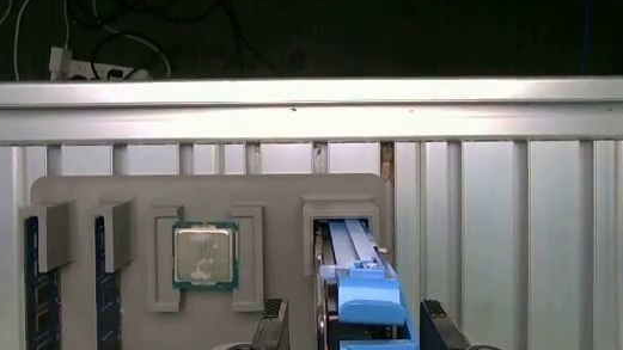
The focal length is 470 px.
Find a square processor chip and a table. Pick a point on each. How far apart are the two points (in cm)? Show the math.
Square processor chip: pixel (205, 257), depth ≈ 26.0 cm
Table: pixel (539, 203), depth ≈ 28.2 cm
Offset across the image ≈ 19.6 cm
Depth offset = 28.2 − 26.0 = 2.2 cm
Distance = √(offset across the image² + depth offset²) = √(19.6² + 2.2²) = 19.7 cm
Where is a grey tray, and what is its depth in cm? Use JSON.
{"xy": [266, 195], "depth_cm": 27.2}
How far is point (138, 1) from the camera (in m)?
1.109
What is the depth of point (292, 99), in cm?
28.0
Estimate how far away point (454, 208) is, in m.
0.282
